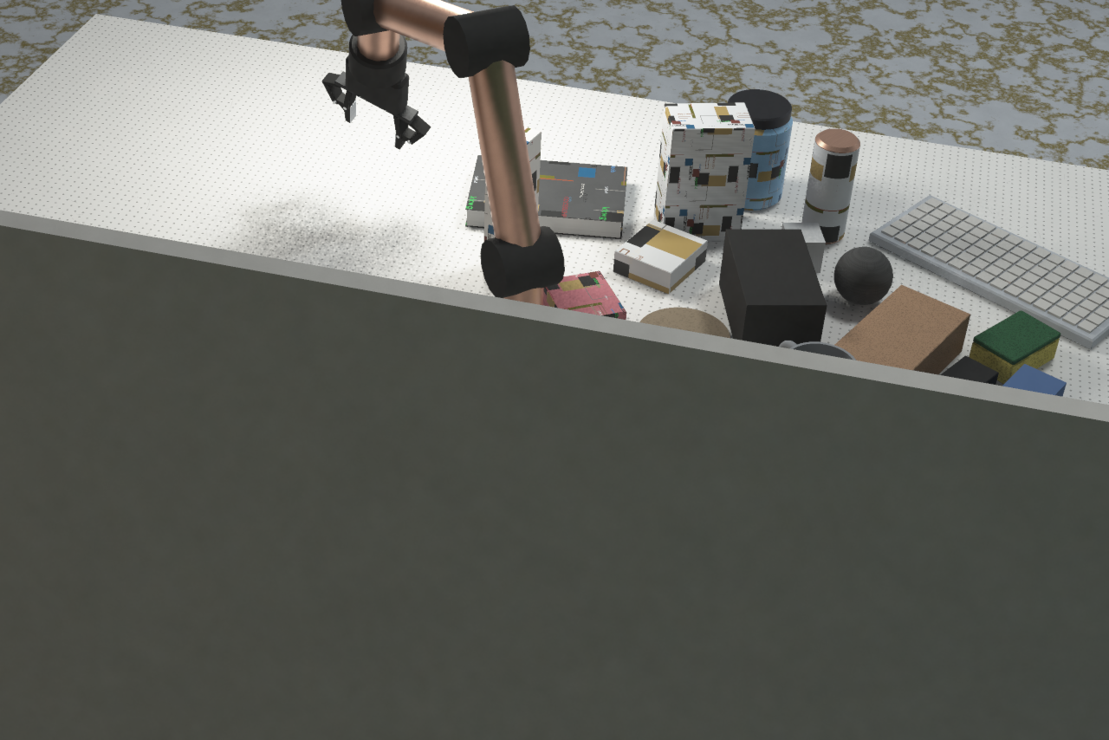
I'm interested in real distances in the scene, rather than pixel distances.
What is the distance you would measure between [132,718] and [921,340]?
2.948 feet

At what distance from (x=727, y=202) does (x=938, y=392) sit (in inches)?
32.53

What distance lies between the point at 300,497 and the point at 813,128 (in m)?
1.104

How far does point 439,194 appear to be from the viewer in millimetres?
2076

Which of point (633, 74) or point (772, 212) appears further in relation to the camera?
point (633, 74)

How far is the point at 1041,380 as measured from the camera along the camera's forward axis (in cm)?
175.3

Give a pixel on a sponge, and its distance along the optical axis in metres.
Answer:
(1014, 345), 1.817 metres

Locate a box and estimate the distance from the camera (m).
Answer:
(660, 256), 1.933 m

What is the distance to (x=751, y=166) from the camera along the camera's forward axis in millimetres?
2035

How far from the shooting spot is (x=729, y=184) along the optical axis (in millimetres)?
1970

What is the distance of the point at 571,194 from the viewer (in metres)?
2.043

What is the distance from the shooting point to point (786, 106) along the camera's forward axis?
2.028 m

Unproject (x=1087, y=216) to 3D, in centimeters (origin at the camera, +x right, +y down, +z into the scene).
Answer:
(66.9, -19.3, 210.5)

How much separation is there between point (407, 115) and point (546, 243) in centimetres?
34.1

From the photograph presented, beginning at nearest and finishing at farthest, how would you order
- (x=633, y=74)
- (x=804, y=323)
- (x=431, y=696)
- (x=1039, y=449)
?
1. (x=1039, y=449)
2. (x=431, y=696)
3. (x=804, y=323)
4. (x=633, y=74)

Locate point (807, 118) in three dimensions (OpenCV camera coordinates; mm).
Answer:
(571, -569, 3790)

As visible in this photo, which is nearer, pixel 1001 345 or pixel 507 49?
pixel 507 49

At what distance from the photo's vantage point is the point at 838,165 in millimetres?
1954

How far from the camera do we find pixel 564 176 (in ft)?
6.810
